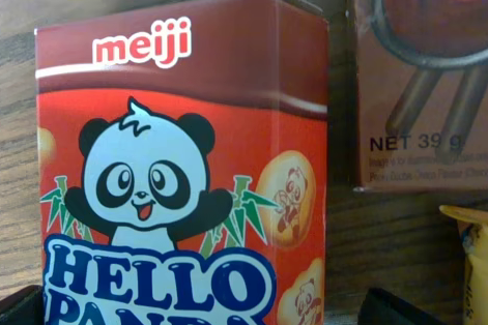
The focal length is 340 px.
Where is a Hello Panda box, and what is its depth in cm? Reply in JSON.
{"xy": [182, 97], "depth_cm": 7.3}
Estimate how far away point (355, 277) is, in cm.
10.3
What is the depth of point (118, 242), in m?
0.08
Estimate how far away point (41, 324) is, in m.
0.09
